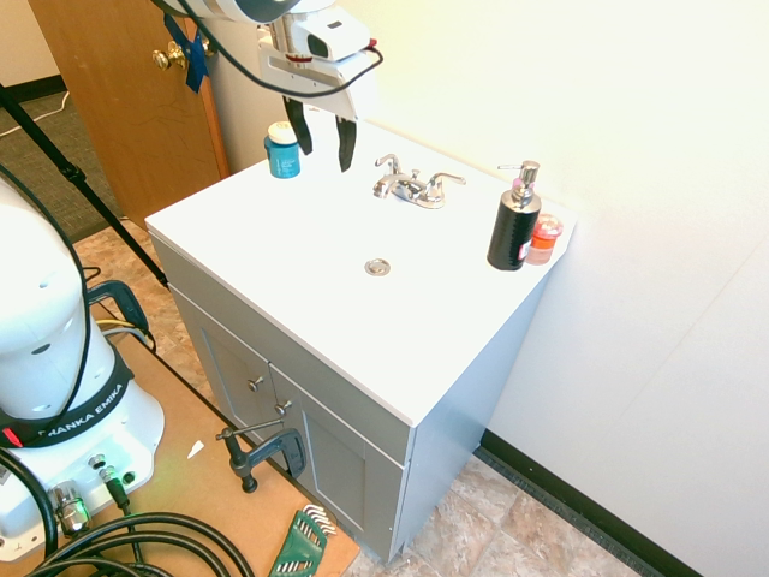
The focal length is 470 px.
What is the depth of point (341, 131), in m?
0.66
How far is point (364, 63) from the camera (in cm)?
58.7
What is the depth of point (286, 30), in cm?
57.6
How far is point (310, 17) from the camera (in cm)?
56.6
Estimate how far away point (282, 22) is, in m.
0.57
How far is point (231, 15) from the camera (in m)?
0.52
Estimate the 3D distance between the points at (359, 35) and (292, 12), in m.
0.08
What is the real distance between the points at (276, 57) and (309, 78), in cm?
6.9
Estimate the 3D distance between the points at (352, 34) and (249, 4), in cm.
12.9
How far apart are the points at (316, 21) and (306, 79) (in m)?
0.08
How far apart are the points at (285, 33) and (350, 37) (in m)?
0.08
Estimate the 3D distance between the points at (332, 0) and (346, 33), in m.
0.06
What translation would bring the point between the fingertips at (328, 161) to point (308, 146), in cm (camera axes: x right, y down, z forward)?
-3.3, -2.7, 0.8
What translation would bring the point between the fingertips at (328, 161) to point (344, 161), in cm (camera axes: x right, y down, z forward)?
2.8, 1.2, -4.5
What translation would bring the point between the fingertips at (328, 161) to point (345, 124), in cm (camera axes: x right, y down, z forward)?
3.3, -2.7, -8.8
